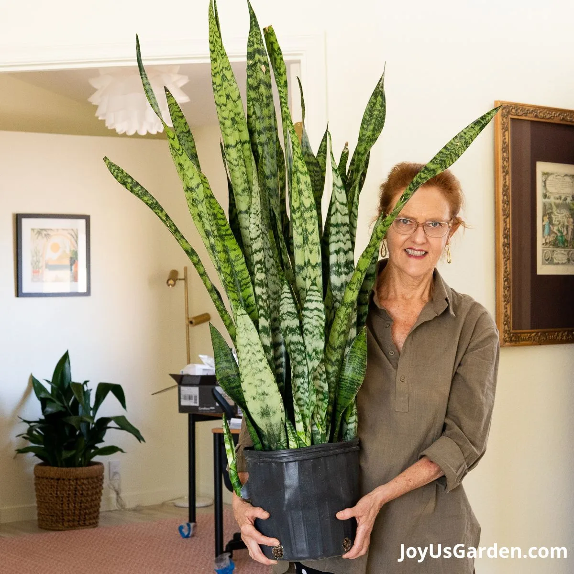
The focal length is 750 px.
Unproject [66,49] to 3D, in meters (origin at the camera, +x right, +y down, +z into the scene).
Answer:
(-0.73, -0.79, 2.50)

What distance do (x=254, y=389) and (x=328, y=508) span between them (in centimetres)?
25

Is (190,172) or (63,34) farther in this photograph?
(63,34)

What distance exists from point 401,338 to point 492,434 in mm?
1025

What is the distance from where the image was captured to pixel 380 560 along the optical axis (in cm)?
151

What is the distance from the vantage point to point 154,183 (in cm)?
567

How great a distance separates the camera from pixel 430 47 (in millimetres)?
2420

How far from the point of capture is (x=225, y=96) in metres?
1.41

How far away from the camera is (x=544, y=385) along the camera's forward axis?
101 inches

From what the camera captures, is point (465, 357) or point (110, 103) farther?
point (110, 103)

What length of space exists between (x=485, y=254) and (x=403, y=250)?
981 mm

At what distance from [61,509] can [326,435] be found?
4.06 m

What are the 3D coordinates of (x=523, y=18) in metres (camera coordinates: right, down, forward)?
(0.79, -0.90, 2.51)

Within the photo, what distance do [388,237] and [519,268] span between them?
3.47 ft

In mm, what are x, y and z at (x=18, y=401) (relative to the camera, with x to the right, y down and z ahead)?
(-1899, 808, 5305)

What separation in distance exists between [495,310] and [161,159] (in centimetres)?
376

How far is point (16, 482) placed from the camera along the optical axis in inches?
209

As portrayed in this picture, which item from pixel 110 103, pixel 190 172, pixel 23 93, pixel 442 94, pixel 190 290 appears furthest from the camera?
pixel 190 290

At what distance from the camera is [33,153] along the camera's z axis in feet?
17.5

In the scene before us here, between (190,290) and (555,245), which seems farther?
(190,290)

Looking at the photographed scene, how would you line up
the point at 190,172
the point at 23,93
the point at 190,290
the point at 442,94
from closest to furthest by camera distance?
the point at 190,172, the point at 442,94, the point at 23,93, the point at 190,290

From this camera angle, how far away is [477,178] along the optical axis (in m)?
2.46

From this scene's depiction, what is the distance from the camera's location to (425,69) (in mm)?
2416
